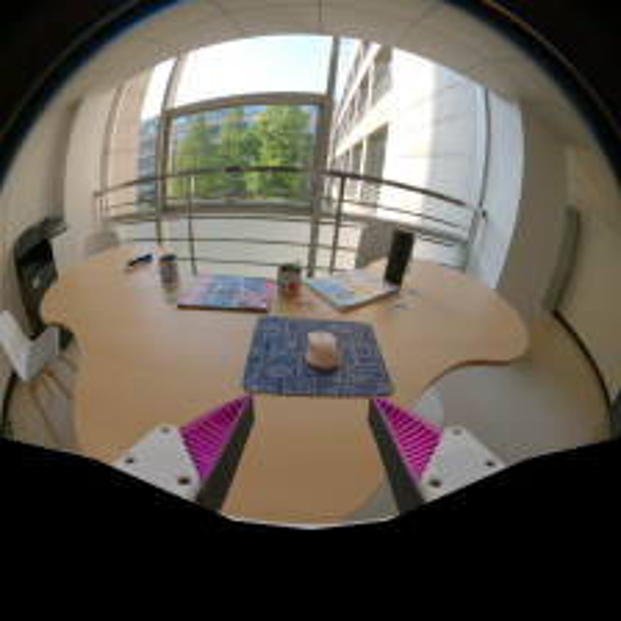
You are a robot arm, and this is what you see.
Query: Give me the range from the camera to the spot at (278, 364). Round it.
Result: Looks like 50 cm.
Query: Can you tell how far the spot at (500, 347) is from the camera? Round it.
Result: I'd estimate 61 cm.
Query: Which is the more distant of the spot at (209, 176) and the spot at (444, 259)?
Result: The spot at (444, 259), by depth.
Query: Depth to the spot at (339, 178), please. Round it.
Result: Around 175 cm.
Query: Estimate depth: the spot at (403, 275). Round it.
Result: Looks like 90 cm.
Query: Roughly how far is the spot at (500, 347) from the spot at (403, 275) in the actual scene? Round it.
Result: Around 47 cm.
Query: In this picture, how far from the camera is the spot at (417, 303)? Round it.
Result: Estimated at 80 cm.
